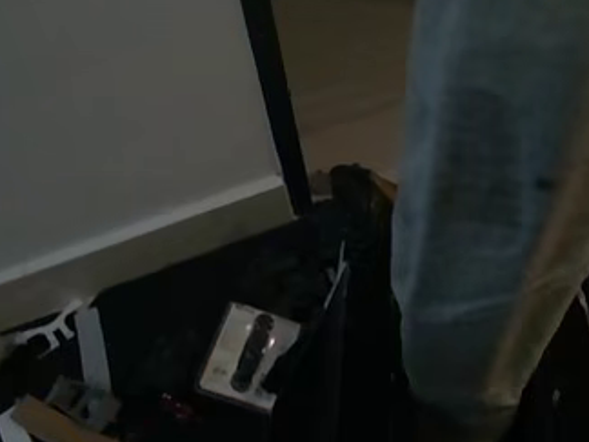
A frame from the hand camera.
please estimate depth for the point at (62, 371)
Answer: That's 27.8 inches.
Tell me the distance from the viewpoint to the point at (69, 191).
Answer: I'd estimate 26.6 inches.
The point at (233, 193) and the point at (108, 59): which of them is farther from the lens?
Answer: The point at (233, 193) is further away.
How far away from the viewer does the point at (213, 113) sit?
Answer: About 26.0 inches.
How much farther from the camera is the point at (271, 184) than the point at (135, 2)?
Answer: Roughly 7.3 inches farther from the camera.
